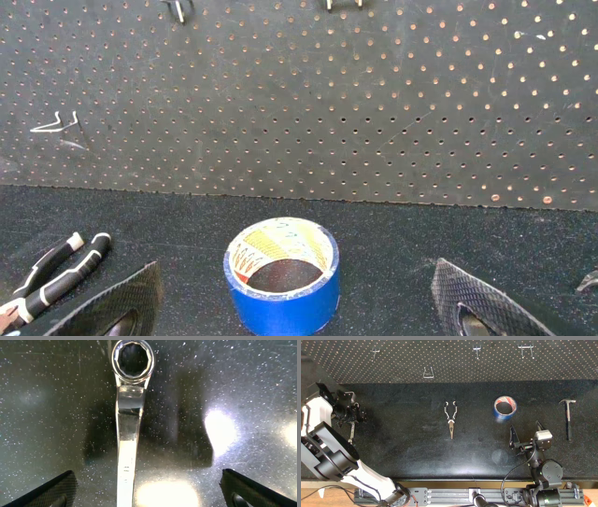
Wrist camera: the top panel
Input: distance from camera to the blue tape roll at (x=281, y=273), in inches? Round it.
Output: The blue tape roll at (x=281, y=273) appears at a camera distance of 11 in.
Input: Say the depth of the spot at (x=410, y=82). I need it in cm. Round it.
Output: Relative to the camera, the spot at (x=410, y=82) sits at a depth of 30 cm.
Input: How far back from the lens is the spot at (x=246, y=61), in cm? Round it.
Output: The depth of the spot at (x=246, y=61) is 32 cm.
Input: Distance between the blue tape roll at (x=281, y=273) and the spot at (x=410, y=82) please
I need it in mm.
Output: The direct distance between the blue tape roll at (x=281, y=273) and the spot at (x=410, y=82) works out to 225 mm.
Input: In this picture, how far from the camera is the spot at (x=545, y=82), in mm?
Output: The camera sees the spot at (x=545, y=82) at a depth of 280 mm.
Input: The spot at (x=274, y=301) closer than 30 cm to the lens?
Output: Yes.
